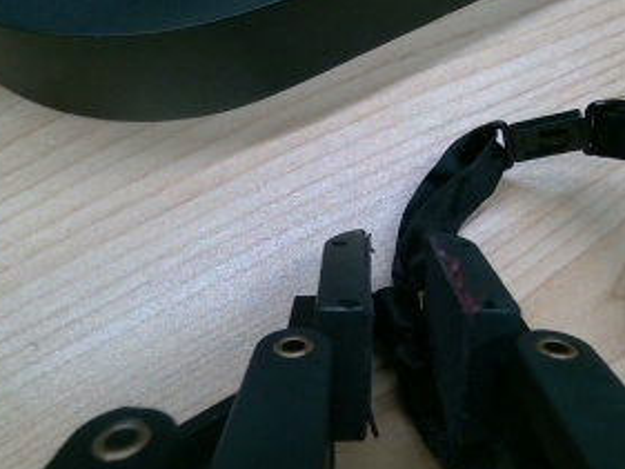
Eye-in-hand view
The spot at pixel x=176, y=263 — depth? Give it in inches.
Close to 4.7 in.
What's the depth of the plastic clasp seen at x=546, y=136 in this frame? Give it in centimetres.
It's 10.0 cm away.
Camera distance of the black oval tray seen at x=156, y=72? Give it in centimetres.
That's 12.0 cm.
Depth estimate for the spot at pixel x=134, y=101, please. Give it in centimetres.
12.9 cm or so.
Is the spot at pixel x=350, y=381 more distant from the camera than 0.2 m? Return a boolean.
false
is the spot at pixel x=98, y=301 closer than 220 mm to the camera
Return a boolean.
true
